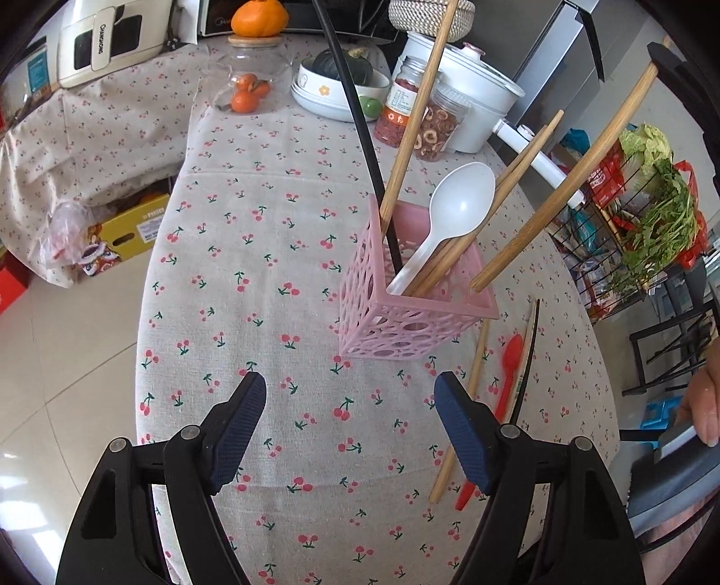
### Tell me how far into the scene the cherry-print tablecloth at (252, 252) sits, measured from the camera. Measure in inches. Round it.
Approximately 9 inches.

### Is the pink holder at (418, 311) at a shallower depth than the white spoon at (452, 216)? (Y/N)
Y.

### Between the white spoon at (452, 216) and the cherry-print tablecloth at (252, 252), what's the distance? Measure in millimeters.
Approximately 168 millimeters.

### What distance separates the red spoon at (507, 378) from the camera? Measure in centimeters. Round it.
Approximately 24 centimeters.

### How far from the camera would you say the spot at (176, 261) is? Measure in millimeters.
Approximately 206 millimeters.

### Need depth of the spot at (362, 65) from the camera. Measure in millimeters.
Approximately 312 millimeters.

